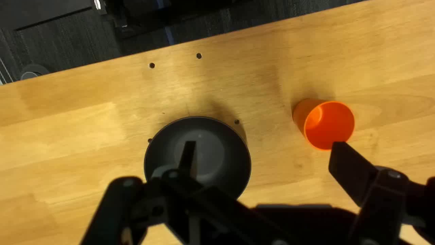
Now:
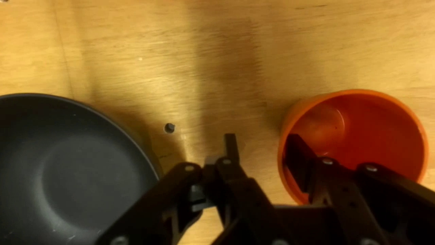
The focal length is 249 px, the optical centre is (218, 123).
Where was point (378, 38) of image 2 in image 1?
[336, 69]
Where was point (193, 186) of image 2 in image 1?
on the gripper
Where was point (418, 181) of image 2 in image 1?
[350, 136]
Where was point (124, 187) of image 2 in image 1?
[217, 153]
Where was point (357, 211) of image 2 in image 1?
on the gripper
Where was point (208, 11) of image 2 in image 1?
[254, 63]
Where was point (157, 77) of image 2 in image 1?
[230, 97]
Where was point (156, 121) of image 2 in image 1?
[230, 119]
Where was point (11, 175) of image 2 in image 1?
[165, 152]
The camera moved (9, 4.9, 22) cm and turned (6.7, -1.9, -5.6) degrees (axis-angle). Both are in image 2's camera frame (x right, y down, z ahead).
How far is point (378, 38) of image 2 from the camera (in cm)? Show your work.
In image 1: (336, 69)
Lens distortion: small
Corrected for the turn = (336, 69) rotated by (-6.7, 1.9, 5.6) degrees = (348, 110)
Shift in y = 110 - 38 = 72 px
Pixels from centre = 110 - 123 = -13 px
Depth = (focal length × move down - pixels from centre × move ahead) / shift = (249 × 4.9 - (-13) × 22) / 72 = (1220.1 - (-286)) / 72 = 1506.1 / 72 = 20.9 cm
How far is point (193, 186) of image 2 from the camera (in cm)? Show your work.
In image 1: it moves with the camera, so can't triangulate
Estimated depth ≈ 11.0 cm
